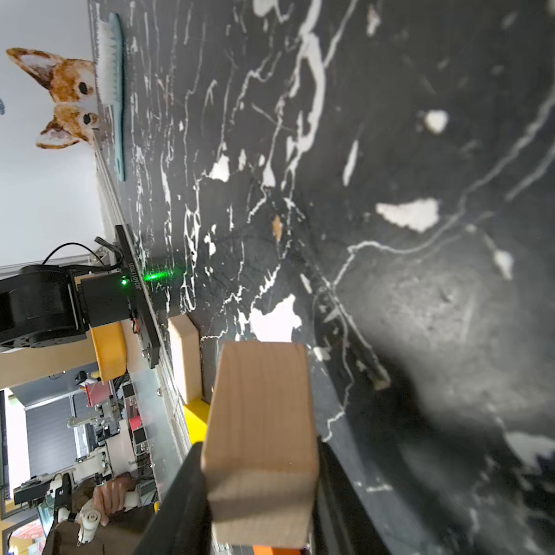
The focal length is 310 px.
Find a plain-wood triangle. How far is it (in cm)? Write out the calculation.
Location: (261, 442)
Edge pixels: (205, 439), (317, 447)
Apparent size = √((317 − 205)² + (447 − 439)²) = 112 px
True size ≈ 2.7 cm
Depth = focal length × true size ÷ apparent size = 310 × 2.7 ÷ 112 = 7.5 cm
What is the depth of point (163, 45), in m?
0.18
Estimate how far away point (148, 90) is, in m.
0.22
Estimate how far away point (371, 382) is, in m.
0.09
